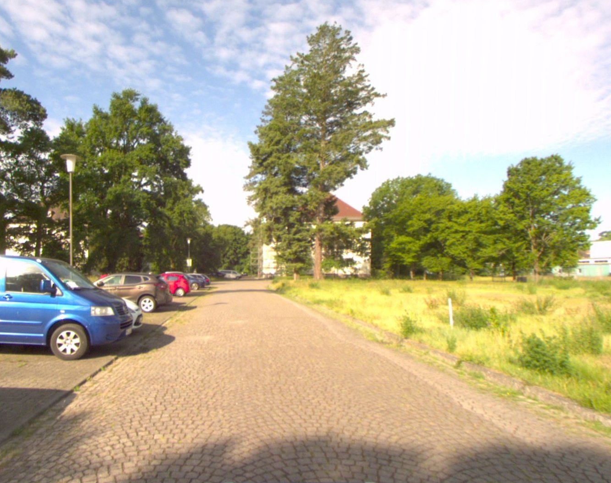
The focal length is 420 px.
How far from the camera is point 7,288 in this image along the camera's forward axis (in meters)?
6.97

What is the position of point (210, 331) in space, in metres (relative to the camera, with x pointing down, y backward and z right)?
(2.55, -11.36, -2.71)

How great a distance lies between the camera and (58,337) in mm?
6784

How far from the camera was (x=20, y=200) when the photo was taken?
1458 inches

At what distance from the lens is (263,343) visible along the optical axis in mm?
9597

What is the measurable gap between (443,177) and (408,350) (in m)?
71.1

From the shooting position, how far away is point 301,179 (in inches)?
1971

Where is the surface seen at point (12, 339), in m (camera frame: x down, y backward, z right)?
(1.74, -6.60, -5.27)

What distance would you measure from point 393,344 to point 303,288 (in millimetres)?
23106

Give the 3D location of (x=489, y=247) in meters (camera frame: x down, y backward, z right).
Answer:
(0.71, -42.41, 16.34)

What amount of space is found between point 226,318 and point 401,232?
151 feet

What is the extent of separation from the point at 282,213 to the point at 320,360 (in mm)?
40077

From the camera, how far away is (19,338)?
21.8 ft

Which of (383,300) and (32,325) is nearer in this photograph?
(32,325)

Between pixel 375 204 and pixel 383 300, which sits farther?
pixel 375 204

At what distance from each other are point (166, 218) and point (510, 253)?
1513 inches

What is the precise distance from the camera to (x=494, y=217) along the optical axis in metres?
46.4

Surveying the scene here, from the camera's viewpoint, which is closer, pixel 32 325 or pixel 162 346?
pixel 32 325

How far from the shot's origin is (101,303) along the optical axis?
24.8 ft

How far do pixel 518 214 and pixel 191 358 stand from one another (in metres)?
41.6

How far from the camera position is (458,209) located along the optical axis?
52.6 m

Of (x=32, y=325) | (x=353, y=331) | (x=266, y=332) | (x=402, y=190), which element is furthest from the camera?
(x=402, y=190)

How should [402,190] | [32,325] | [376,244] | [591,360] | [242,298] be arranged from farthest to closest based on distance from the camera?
[376,244]
[402,190]
[242,298]
[591,360]
[32,325]
